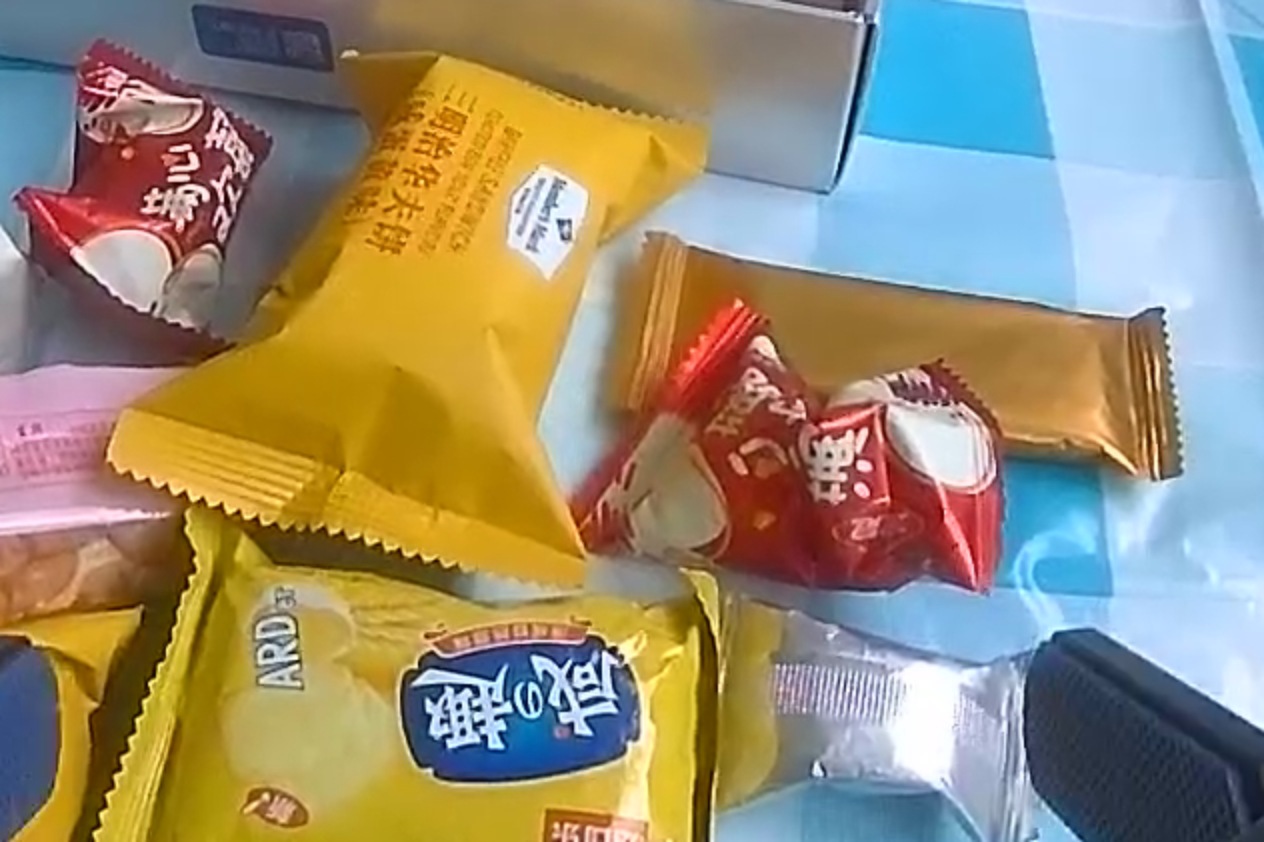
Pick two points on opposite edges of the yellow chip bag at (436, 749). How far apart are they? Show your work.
True size ≈ 8.3 cm
Opposite edges: (143, 712), (709, 785)
Size in the image = √((709 - 143)² + (785 - 712)²) = 571 px
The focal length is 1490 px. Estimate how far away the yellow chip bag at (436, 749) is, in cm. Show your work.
Depth = focal length × true size / size in the image = 1490 × 8.3 / 571 = 21.7 cm
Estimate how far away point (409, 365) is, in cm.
22.3
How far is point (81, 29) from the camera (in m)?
0.325
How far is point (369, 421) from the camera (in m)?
0.225
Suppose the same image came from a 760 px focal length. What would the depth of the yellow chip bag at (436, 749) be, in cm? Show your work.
Depth = focal length × true size / size in the image = 760 × 8.3 / 571 = 11.0 cm
